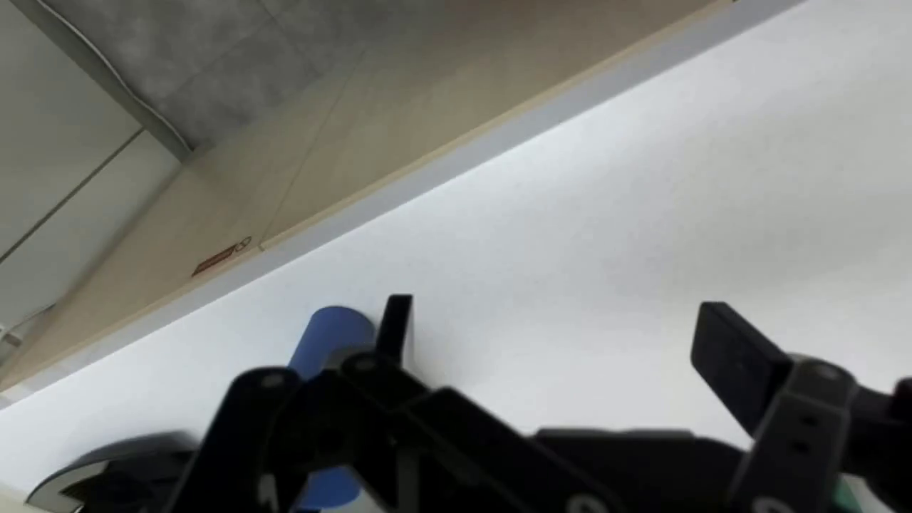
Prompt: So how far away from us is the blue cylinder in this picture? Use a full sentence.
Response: The blue cylinder sits 45 cm from the camera.

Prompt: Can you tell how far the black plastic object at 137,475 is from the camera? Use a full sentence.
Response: The z-distance from the camera to the black plastic object at 137,475 is 62 cm.

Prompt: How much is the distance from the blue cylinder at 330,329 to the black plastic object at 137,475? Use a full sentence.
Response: The real-world distance between the blue cylinder at 330,329 and the black plastic object at 137,475 is approximately 37 cm.

